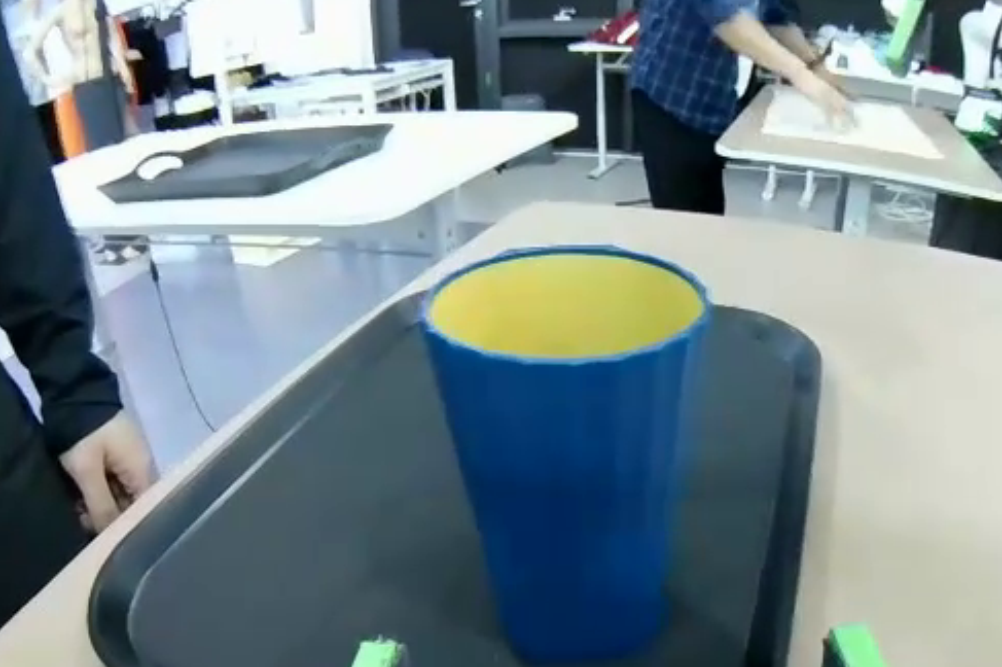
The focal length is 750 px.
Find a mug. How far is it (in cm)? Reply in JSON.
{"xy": [568, 441], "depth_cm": 18.2}
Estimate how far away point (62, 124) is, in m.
3.007
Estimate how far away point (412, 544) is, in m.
0.287
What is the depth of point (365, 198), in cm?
75.8
